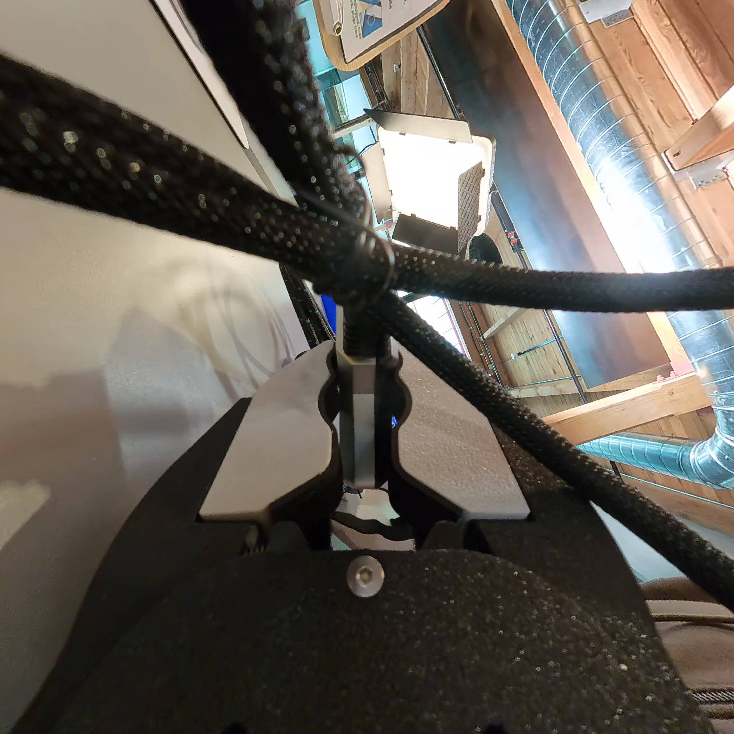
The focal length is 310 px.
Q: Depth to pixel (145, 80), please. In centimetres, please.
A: The camera is 19.0 cm from pixel (145, 80).
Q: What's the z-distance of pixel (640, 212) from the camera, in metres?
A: Pixel (640, 212) sits about 1.543 m away.
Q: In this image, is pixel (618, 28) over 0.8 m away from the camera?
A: Yes
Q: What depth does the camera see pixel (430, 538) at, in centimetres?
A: Roughly 5.8 cm.
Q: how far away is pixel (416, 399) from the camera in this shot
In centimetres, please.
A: It's about 9.3 cm away.
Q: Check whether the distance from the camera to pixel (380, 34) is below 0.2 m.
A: No
